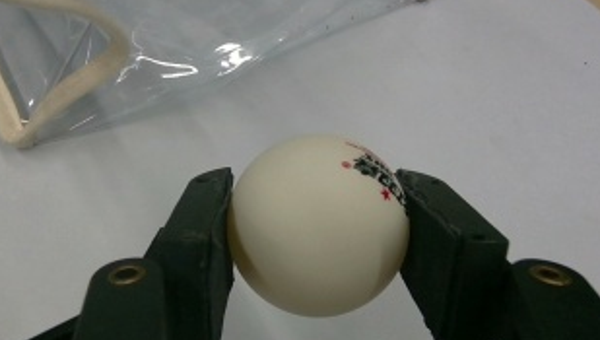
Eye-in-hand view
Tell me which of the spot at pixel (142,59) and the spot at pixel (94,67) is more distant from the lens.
the spot at pixel (142,59)
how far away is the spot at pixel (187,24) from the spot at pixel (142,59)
3.4 centimetres
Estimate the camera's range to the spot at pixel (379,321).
16.7 centimetres
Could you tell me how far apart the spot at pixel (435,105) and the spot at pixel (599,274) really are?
10.6 centimetres
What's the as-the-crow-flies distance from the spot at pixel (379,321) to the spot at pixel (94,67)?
15.4 centimetres
